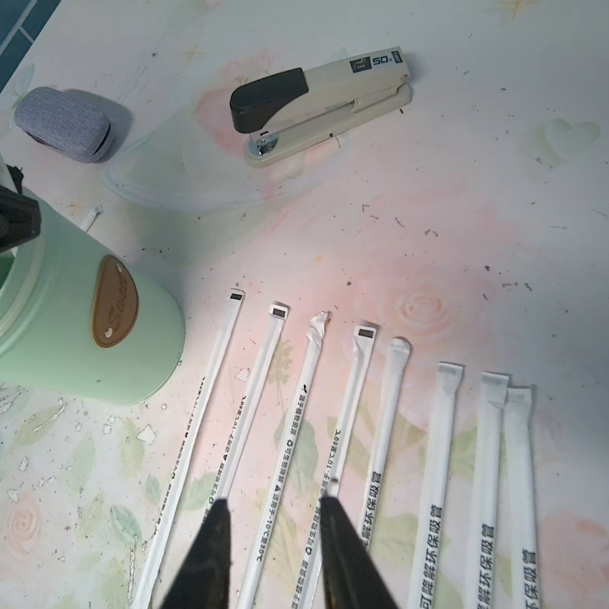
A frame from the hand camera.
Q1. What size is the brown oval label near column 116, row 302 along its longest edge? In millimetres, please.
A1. Around 54 mm, longest side.

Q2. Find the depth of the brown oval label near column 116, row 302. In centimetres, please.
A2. It's 24.1 cm away.

